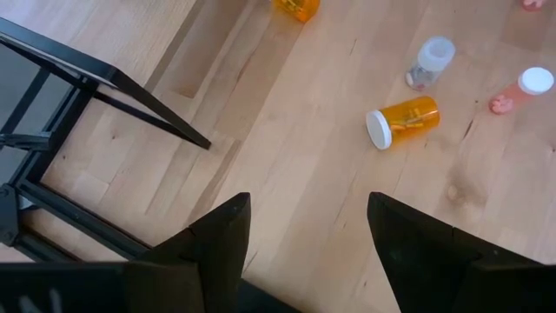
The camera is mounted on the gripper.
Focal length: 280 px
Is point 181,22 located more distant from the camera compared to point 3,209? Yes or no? No
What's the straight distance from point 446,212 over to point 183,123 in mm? 298
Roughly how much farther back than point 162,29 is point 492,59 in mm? 107
